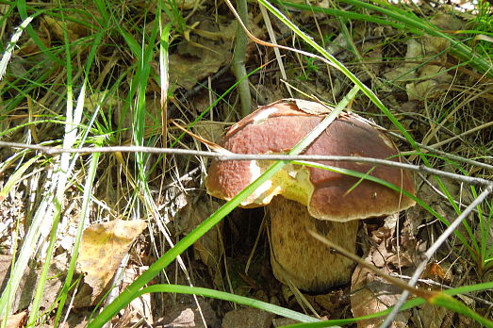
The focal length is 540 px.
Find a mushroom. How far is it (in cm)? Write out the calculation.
Pixel: (310, 188)
Opposite edges: (255, 110), (352, 267)
Span in the image = √((352 - 255)² + (267 - 110)²) = 185 px
True span ≈ 9.6 cm
Depth = focal length · true span / span in the image = 540 · 9.6 / 185 = 28.0 cm
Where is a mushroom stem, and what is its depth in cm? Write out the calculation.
Pixel: (306, 249)
Opposite edges: (268, 207), (346, 282)
Span in the image = √((346 - 268)² + (282 - 207)²) = 108 px
True span ≈ 6.3 cm
Depth = focal length · true span / span in the image = 540 · 6.3 / 108 = 31.5 cm
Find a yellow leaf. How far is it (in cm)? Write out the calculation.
Pixel: (104, 254)
Opposite edges: (76, 305), (123, 221)
Span in the image = √((123 - 76)² + (305 - 221)²) = 96 px
True span ≈ 5.5 cm
Depth = focal length · true span / span in the image = 540 · 5.5 / 96 = 30.9 cm
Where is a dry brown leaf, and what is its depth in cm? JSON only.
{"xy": [379, 287], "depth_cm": 31.1}
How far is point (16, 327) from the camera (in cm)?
29.4
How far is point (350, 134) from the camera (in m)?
0.281
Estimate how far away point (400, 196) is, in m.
0.272
